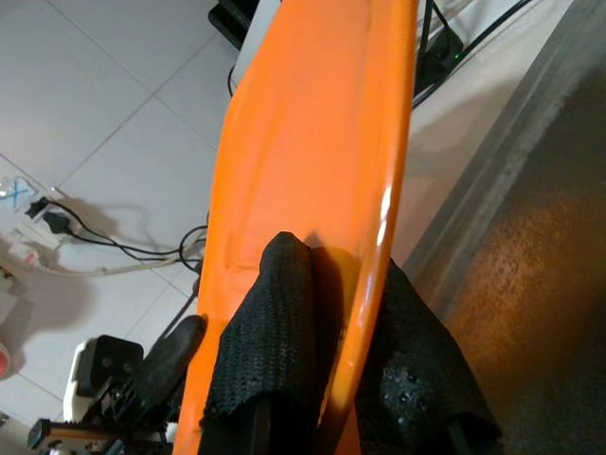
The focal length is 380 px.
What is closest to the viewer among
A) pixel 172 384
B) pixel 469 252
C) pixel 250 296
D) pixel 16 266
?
pixel 250 296

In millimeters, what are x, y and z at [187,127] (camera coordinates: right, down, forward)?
(-243, -199, 784)

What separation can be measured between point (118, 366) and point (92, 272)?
51.1cm

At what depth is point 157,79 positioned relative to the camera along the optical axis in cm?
77.2

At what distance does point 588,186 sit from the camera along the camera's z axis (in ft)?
0.638

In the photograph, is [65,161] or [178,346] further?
[65,161]

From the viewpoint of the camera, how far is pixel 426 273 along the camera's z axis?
0.179 metres

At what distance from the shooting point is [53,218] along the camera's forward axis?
2.235 feet

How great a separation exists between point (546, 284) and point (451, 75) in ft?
0.923

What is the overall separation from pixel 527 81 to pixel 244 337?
0.840ft

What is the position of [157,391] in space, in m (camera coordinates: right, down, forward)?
(-0.086, 0.099, 0.220)

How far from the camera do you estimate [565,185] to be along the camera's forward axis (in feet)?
0.633

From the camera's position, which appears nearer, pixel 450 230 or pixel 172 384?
pixel 450 230

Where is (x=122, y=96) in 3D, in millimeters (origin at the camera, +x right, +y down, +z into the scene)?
(-363, -255, 752)

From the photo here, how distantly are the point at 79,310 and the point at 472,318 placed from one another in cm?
75.1

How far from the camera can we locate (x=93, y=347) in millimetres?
281

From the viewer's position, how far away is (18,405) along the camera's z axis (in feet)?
2.237

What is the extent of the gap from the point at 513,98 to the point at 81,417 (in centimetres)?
35.1

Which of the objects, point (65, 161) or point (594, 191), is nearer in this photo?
point (594, 191)

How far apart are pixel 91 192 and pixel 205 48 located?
1.252 feet

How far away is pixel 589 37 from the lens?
21.8cm

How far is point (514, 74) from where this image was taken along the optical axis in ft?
0.876

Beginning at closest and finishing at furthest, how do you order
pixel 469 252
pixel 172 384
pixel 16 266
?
pixel 469 252, pixel 172 384, pixel 16 266
